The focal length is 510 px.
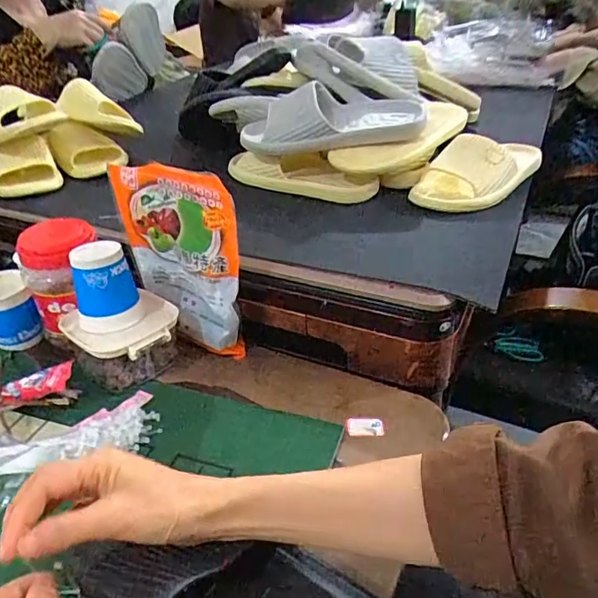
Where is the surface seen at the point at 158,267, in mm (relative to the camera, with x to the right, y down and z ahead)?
(-172, -39, 628)

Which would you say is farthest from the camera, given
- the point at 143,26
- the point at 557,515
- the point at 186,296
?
the point at 143,26

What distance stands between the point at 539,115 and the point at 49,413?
113.7 centimetres

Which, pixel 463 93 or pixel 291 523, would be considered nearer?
pixel 291 523

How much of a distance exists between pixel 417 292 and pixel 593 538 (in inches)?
11.43

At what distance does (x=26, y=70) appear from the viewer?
1.07 metres

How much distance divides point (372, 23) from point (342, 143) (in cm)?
122.5

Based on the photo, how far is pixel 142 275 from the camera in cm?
64.1

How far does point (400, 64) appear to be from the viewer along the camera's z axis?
2.844ft

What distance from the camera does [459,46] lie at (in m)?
1.37

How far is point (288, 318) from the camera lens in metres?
0.61

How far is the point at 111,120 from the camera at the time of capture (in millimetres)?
852

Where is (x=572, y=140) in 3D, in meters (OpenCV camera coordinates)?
(0.634, -0.367, 1.186)

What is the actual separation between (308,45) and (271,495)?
73.0 cm

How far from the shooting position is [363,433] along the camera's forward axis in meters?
0.51

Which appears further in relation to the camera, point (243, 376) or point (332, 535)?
point (243, 376)

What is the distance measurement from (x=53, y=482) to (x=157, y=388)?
24.1 cm

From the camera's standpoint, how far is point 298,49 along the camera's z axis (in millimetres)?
856

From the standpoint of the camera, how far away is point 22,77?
42.50 inches

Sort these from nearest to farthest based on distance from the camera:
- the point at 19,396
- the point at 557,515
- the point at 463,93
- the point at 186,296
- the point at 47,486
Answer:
the point at 557,515 → the point at 47,486 → the point at 19,396 → the point at 186,296 → the point at 463,93

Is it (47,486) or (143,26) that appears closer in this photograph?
(47,486)

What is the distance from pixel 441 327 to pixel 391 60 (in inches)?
19.57

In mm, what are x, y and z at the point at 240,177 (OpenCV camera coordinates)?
(-92, -191, 805)
